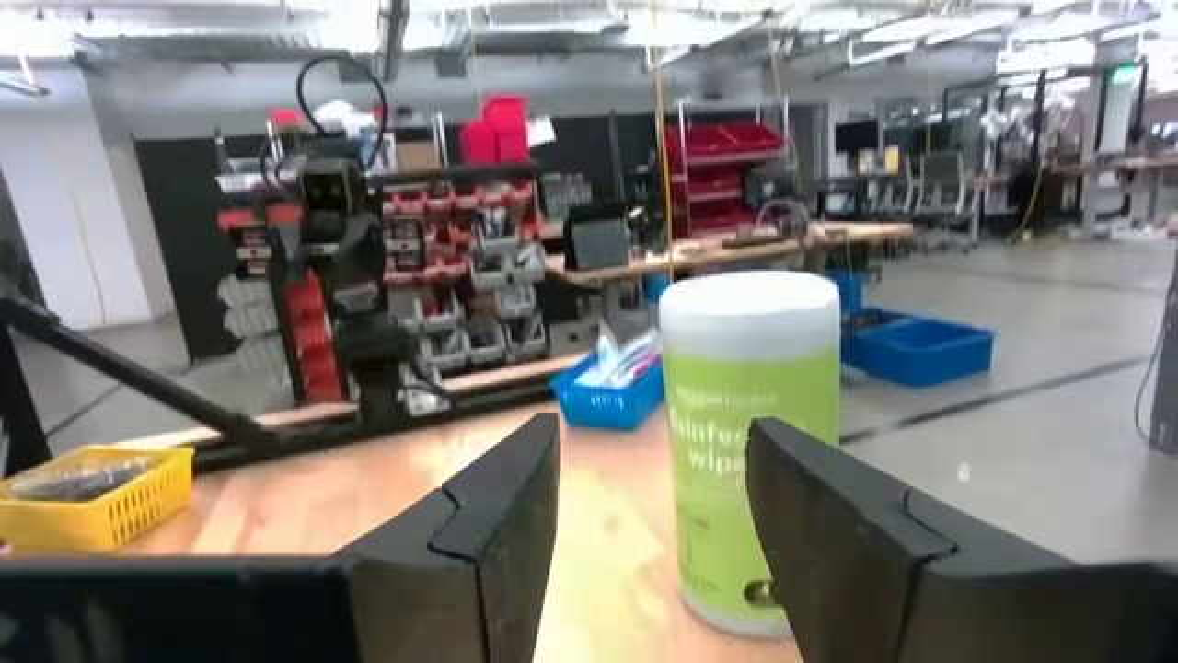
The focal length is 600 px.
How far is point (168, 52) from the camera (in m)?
4.208
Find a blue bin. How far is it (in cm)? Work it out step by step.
Pixel: (917, 350)
Opposite edges: (855, 343), (990, 362)
Apparent size = sqrt((990 - 855)^2 + (362 - 343)^2) = 136 px
Real size ≈ 65.2 cm
Distance from the camera = focal length * real size / apparent size = 600 * 65.2 / 136 = 287.6 cm
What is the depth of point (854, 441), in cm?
243.0
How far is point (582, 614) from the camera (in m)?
0.403
